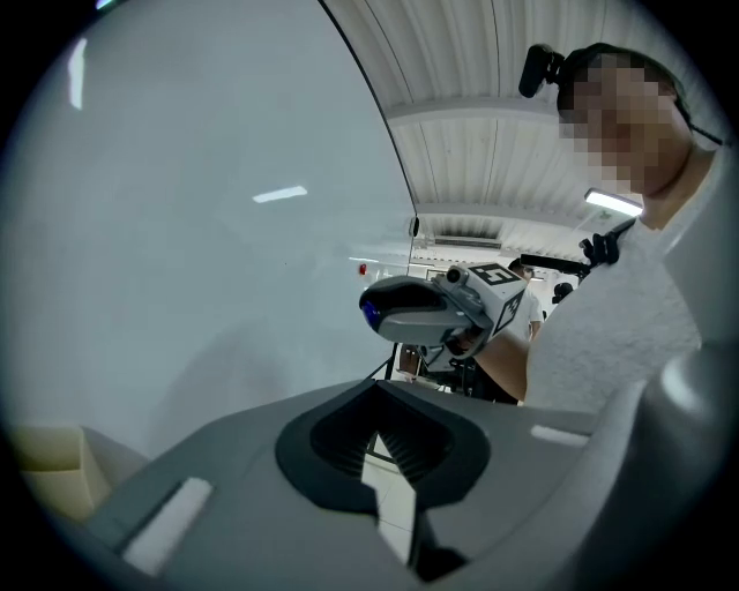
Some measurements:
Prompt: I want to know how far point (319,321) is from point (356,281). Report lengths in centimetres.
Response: Just about 16.2 cm.

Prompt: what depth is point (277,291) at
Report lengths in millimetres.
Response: Depth: 235 mm.

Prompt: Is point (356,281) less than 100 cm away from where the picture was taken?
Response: yep

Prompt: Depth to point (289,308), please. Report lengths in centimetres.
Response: Roughly 25.8 cm.

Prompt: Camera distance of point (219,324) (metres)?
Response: 0.158 m or so.

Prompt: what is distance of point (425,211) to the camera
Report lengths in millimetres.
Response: It's 2852 mm away.

